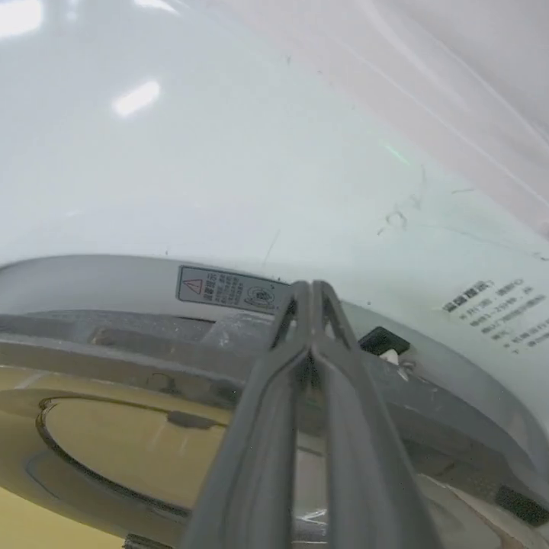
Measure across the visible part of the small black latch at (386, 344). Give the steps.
Physical size ≈ 1.8 cm
Edge pixels: (365, 334), (402, 353)
Size in pixels = sqrt((402 - 365)^2 + (353 - 334)^2) = 42 px
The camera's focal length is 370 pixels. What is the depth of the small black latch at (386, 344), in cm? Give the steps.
Depth = focal length * physical size / size in pixels = 370 * 1.8 / 42 = 15.9 cm
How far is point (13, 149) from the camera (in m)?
0.128
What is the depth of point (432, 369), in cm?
16.1
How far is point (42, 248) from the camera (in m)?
0.158
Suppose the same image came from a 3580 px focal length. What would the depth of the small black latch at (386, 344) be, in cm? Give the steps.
Depth = focal length * physical size / size in pixels = 3580 * 1.8 / 42 = 153.4 cm
